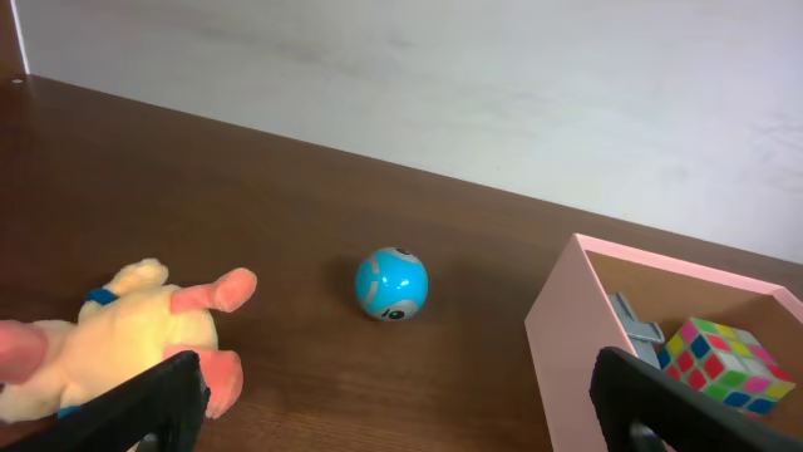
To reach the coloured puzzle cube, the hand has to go right.
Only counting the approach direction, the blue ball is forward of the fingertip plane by 18.9 centimeters.
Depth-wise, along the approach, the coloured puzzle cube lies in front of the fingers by 16.2 centimeters.
